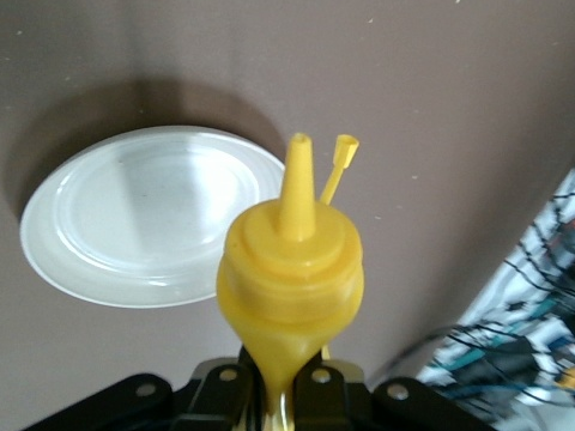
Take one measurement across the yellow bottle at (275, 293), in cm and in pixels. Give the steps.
True size ~ 3.9 cm
Opposite edges: (220, 268), (346, 325)
Size in the image = sqrt((346 - 220)**2 + (325 - 268)**2) = 138 px
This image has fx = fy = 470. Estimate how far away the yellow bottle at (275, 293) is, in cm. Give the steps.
Depth = focal length * true size / size in the image = 470 * 3.9 / 138 = 13.3 cm
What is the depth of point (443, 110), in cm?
40.2
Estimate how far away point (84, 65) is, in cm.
26.3
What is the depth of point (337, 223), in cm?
13.3
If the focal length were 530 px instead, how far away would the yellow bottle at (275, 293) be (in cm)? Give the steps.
Depth = focal length * true size / size in the image = 530 * 3.9 / 138 = 15.0 cm
